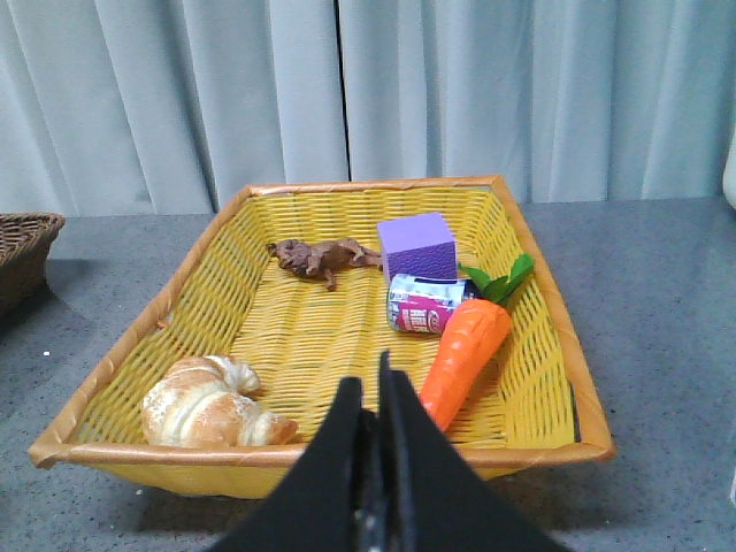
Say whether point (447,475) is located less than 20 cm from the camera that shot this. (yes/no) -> yes
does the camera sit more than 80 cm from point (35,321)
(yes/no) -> no
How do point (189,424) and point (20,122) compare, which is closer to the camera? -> That's point (189,424).
